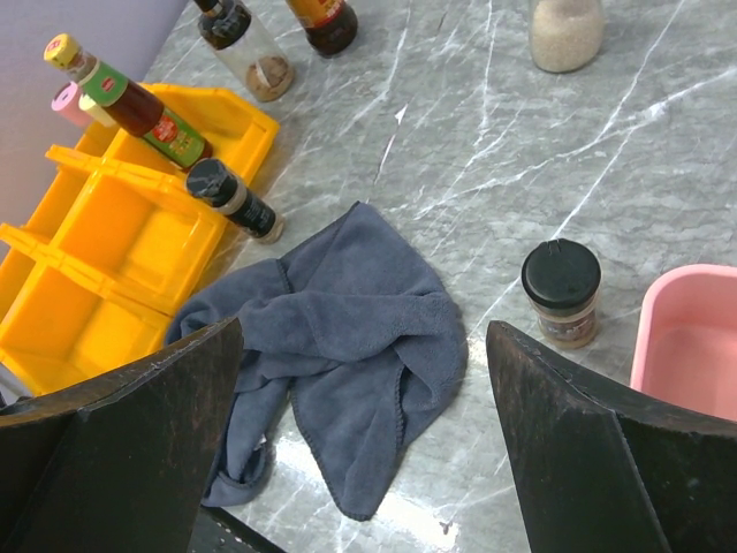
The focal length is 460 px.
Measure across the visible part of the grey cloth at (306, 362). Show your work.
Actual size ≈ 24.7 cm
Endpoints: (252, 265), (382, 499)
Size in the image = sqrt((382 - 252)^2 + (499 - 265)^2) = 268 px
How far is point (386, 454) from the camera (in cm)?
34.2
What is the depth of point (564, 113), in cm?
40.0
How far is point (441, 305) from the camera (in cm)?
35.3
